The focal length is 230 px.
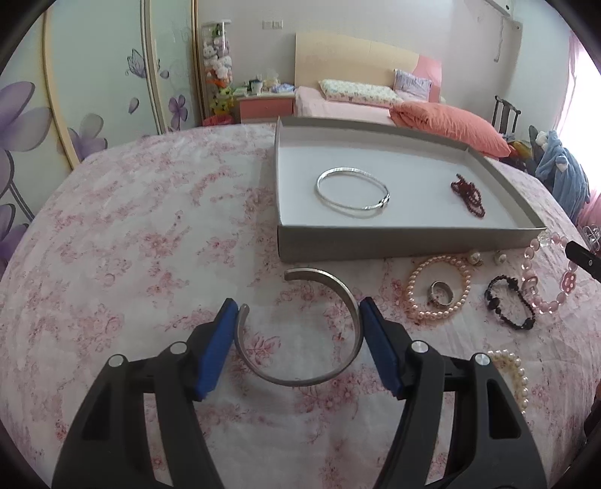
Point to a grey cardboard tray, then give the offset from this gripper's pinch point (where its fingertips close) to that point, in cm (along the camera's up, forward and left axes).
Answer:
[375, 245], offset (3.5, 1.9, -5.1)

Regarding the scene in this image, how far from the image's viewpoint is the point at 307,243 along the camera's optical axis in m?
0.143

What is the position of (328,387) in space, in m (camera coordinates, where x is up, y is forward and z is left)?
(-0.076, 0.106, -0.015)

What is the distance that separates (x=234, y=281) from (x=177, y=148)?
0.257m

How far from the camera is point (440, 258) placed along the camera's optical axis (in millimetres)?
164

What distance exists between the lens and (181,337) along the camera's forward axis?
0.118m

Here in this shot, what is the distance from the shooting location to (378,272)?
157mm

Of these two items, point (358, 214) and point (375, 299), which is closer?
point (375, 299)

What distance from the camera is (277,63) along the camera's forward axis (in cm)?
158.1

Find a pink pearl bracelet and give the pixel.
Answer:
(439, 289)

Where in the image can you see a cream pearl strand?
(517, 376)

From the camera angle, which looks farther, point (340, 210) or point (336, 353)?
point (340, 210)

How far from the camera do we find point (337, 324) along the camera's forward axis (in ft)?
0.432

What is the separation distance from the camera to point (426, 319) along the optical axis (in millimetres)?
132

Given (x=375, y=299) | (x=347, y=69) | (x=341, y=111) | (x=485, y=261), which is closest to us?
(x=375, y=299)

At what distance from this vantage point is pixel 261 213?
0.632ft

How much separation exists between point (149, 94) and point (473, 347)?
163.6cm

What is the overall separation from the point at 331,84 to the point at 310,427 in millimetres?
2020

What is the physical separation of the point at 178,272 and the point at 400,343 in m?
0.146

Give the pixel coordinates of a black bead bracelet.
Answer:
[508,304]

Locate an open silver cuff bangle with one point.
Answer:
[300,331]

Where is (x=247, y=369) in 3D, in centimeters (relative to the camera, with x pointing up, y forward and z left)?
(-6.7, 11.1, 2.8)

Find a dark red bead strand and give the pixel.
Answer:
[468,194]
